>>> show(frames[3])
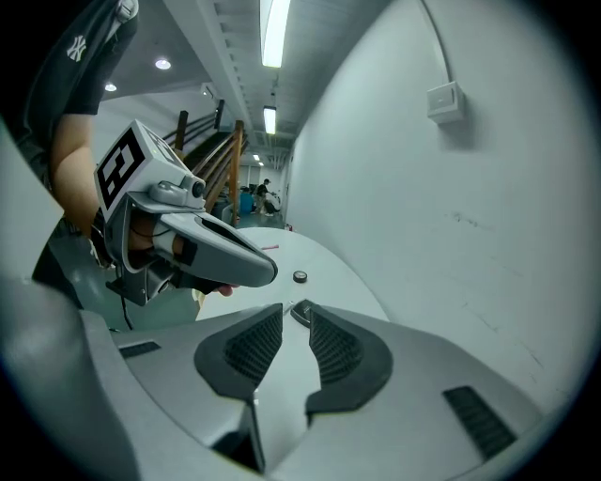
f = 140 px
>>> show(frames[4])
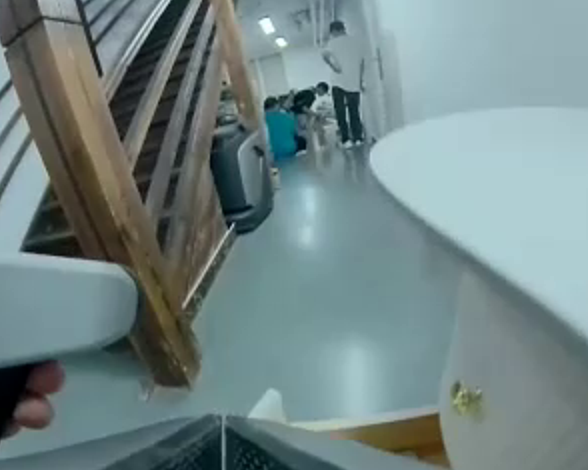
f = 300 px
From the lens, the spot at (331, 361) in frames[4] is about 1.09 metres away.
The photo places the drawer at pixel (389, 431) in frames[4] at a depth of 0.39 metres.
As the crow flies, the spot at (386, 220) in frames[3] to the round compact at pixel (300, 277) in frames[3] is 0.35 metres.
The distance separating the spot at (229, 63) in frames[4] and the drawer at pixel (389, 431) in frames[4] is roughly 2.71 metres.
